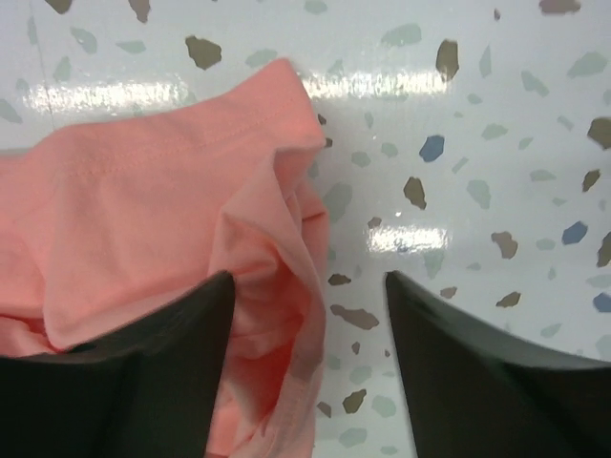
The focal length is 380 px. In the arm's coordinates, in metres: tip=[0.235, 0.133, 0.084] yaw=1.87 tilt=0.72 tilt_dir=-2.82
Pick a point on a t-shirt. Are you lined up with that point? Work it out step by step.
T-shirt: pixel (172, 191)
Going straight down, the gripper lands at: (309, 279)
Gap right in the picture ≈ -0.068 m
Gap up in the picture ≈ 0.035 m
Picture right, in the arm's axes = (cos(yaw), sin(yaw)) = (cos(1.87), sin(1.87)) = (-0.295, 0.956)
Picture up, in the arm's axes = (-sin(yaw), cos(yaw)) = (-0.956, -0.295)
Move = gap right × picture right + gap up × picture up = -0.068 × (-0.295, 0.956) + 0.035 × (-0.956, -0.295) = (-0.013, -0.075) m
Target = tip + move = (0.235, 0.133) + (-0.013, -0.075) = (0.222, 0.058) m
Distance to move = √((-0.013)² + (-0.075)²) = 0.076 m
Lined up (within 0.02 m)? 0.076 ≥ 0.02, so no
